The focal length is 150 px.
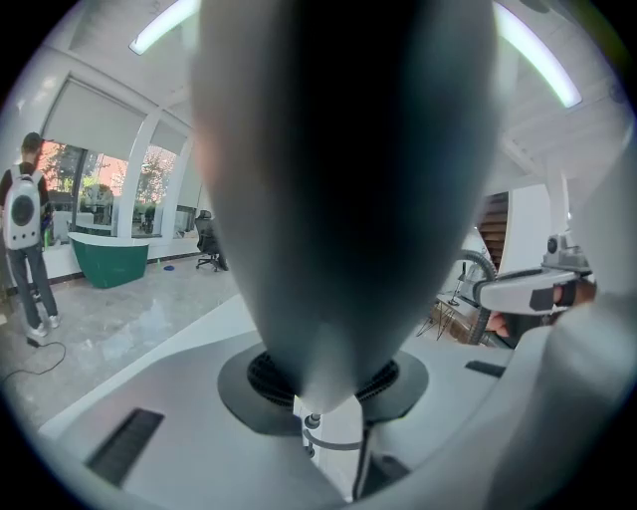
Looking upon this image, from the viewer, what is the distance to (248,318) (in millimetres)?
1019

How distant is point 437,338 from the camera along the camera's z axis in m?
1.834

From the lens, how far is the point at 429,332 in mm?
1988

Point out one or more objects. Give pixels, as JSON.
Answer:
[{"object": "windows", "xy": [99, 189]}, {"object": "green tub", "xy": [108, 261]}]

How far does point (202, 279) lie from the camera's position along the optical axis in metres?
2.203

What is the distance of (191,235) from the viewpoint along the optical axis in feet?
9.820

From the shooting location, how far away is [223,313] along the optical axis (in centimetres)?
85.2

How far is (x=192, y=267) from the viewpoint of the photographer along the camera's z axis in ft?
8.114

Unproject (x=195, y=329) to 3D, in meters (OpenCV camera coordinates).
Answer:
(-0.660, 0.418, 0.615)

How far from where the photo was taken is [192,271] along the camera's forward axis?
2336 millimetres

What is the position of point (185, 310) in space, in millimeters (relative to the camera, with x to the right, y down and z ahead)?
(-1609, 715, 1388)
